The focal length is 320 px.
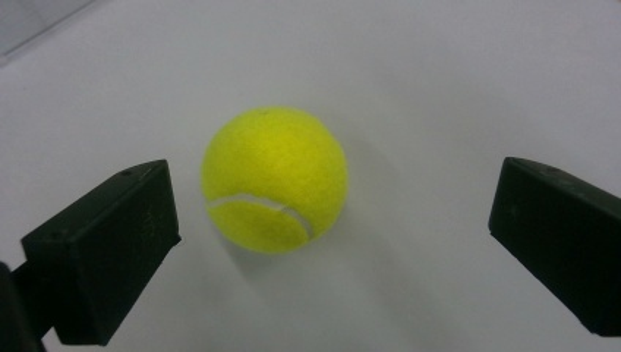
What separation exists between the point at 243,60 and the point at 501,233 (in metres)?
0.178

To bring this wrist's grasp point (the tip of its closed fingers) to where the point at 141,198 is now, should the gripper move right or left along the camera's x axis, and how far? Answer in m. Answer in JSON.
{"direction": "left", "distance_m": 0.048}

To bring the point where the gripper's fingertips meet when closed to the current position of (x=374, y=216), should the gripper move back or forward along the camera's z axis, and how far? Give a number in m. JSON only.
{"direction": "forward", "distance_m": 0.063}

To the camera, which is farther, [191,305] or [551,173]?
[191,305]

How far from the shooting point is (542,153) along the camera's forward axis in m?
0.182

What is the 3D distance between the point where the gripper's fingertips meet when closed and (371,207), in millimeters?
70

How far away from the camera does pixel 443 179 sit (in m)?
0.180

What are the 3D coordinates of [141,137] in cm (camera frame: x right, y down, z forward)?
(-10.2, -2.4, 19.2)

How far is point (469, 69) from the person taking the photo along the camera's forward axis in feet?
0.655

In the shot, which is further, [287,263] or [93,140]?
[93,140]

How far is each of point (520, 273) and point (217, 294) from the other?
6.25 inches

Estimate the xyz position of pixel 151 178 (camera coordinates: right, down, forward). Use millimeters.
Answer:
(-39, 0, 79)

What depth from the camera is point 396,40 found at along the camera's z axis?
208 millimetres

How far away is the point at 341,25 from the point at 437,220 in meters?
0.140

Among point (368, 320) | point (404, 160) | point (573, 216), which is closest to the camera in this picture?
point (573, 216)

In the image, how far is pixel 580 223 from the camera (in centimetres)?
6.5

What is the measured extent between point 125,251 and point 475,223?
167mm

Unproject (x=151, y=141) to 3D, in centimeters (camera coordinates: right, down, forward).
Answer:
(-9.5, -2.1, 19.1)

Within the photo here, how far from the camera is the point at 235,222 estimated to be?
12.6cm

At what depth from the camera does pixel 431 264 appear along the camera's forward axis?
0.167 meters

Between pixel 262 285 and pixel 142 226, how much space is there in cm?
10.4

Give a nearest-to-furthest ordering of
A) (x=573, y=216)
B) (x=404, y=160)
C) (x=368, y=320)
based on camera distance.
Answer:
1. (x=573, y=216)
2. (x=368, y=320)
3. (x=404, y=160)

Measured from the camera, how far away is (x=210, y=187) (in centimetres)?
13.0

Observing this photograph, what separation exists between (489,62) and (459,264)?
0.129 metres

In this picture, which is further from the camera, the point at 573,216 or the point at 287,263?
the point at 287,263

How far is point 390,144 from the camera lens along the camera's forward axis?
0.613 feet

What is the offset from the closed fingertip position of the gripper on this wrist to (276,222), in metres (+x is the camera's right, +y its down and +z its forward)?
(-0.022, 0.009, 0.010)
